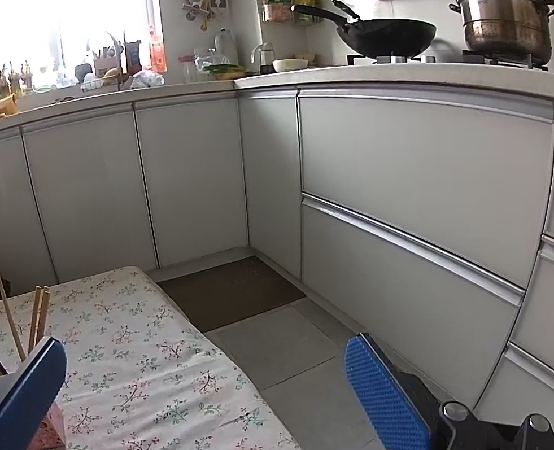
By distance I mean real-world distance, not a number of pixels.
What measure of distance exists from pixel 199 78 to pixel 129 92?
0.53 meters

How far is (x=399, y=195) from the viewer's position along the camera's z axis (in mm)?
750

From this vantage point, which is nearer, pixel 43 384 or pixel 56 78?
pixel 43 384

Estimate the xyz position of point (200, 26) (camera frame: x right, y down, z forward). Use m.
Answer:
(-0.349, -1.045, 1.586)

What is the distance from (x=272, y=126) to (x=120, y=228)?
647 mm

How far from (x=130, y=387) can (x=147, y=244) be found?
33.16 inches

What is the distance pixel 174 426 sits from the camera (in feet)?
1.32

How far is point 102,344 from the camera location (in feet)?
1.83

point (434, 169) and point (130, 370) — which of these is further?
point (434, 169)

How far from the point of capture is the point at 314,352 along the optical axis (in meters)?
0.99

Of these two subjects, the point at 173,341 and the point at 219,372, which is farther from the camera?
the point at 173,341

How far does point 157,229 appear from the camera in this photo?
124.7 cm

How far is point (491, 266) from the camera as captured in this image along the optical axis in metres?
0.57

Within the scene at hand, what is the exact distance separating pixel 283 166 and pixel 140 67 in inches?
37.19

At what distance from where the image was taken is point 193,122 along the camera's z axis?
120.8 cm

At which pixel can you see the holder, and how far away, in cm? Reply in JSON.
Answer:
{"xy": [50, 432], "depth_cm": 32.4}

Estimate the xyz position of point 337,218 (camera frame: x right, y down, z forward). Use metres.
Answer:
(0.170, -0.018, 0.960)

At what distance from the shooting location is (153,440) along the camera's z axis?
1.225 ft
